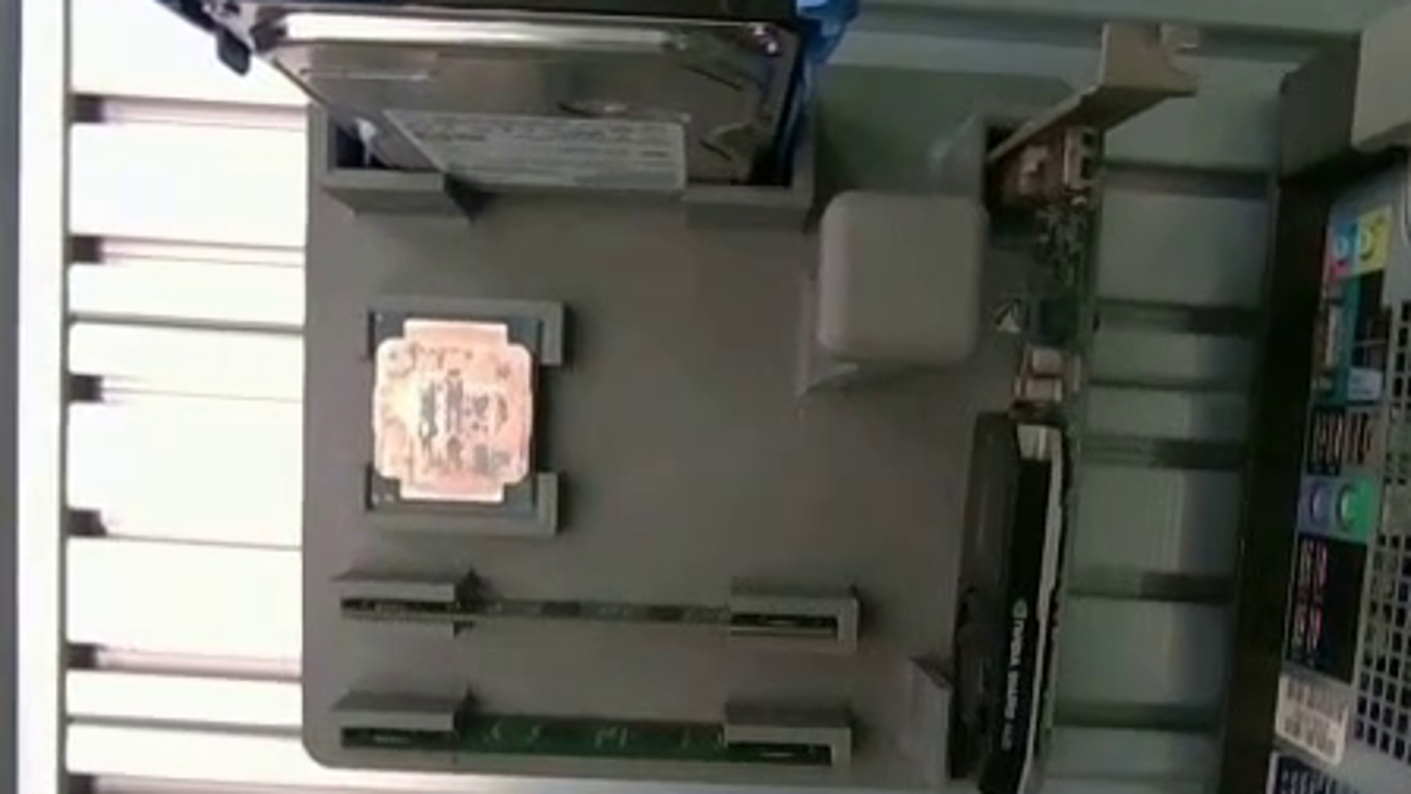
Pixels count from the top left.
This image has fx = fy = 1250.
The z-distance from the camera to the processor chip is 33.9 cm.
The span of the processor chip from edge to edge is 4.3 cm.
